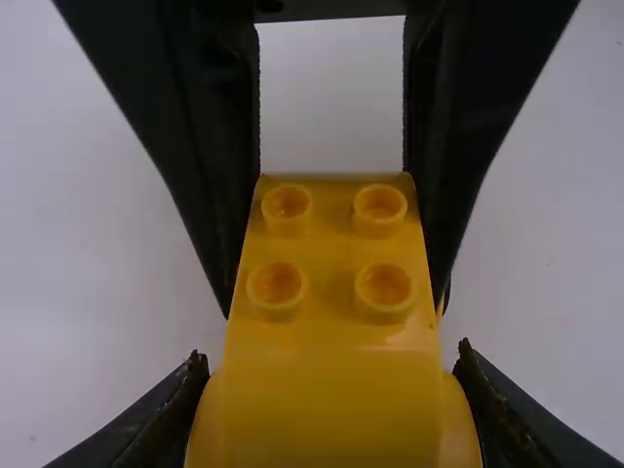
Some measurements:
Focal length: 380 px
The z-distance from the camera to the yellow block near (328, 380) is 2.2 inches.
